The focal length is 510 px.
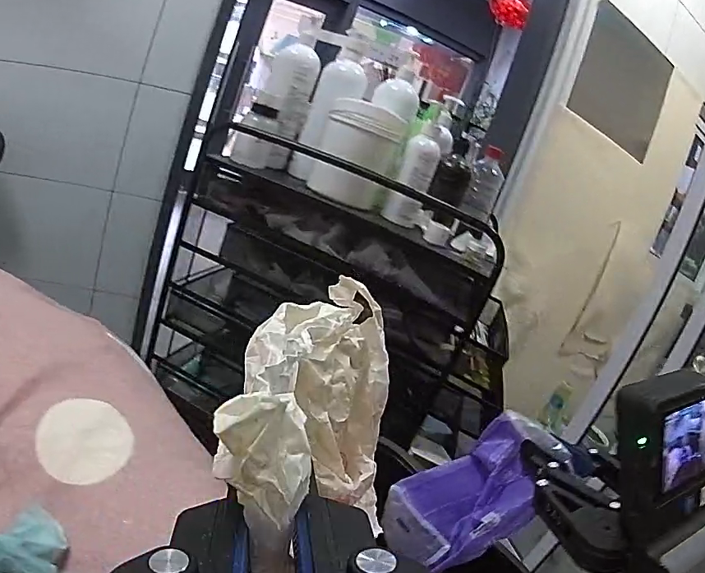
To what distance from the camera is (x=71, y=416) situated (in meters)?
0.288

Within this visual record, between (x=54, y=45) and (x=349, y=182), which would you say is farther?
(x=54, y=45)

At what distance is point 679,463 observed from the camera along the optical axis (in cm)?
21.5

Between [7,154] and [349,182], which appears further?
[7,154]

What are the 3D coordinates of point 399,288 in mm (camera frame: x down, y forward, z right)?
(2, 706, 66)

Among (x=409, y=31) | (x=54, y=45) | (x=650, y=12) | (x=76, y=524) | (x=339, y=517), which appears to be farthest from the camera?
(x=409, y=31)

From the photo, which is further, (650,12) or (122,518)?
(650,12)

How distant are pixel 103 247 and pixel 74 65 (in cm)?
50.4

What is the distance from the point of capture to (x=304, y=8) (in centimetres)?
393.0

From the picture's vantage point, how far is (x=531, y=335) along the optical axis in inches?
76.10

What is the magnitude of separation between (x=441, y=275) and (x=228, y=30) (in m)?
0.911

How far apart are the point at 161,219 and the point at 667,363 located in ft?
4.284

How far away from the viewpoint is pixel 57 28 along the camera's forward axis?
0.968 m

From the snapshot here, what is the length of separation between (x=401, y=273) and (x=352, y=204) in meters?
0.128

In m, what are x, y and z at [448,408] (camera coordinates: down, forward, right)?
(0.177, 0.726, 0.145)

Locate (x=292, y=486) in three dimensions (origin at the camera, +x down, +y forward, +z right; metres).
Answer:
(0.041, 0.098, -0.012)

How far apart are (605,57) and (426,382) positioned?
4.834ft

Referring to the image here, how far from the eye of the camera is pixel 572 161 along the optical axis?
5.361 ft

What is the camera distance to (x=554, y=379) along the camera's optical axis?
210.7 centimetres

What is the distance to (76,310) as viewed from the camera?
128.9 cm

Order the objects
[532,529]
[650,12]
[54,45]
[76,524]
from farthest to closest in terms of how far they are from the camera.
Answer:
1. [650,12]
2. [532,529]
3. [54,45]
4. [76,524]

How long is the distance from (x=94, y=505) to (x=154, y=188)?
112.8 centimetres

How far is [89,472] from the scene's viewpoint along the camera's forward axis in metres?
0.261
